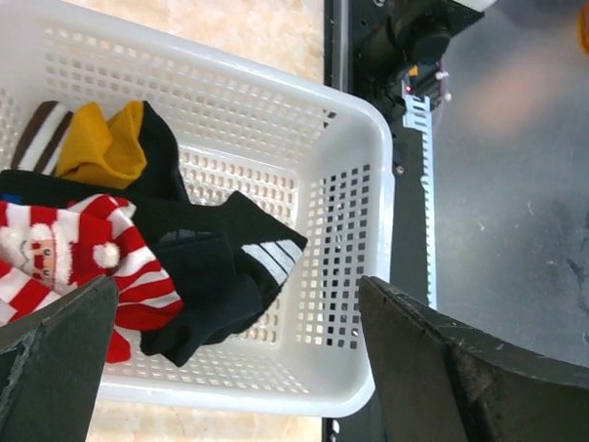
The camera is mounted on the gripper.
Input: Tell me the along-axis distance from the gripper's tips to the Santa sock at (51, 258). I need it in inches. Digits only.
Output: 3.7
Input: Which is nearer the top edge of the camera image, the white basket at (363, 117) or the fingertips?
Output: the white basket at (363, 117)
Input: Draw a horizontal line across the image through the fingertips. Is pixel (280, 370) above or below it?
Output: below
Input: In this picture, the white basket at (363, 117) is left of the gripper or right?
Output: right
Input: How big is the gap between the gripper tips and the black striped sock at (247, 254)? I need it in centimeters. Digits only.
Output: 21.4
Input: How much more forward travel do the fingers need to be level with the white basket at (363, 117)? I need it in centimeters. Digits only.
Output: 23.7
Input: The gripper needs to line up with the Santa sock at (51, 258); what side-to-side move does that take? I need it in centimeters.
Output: left by 12.9
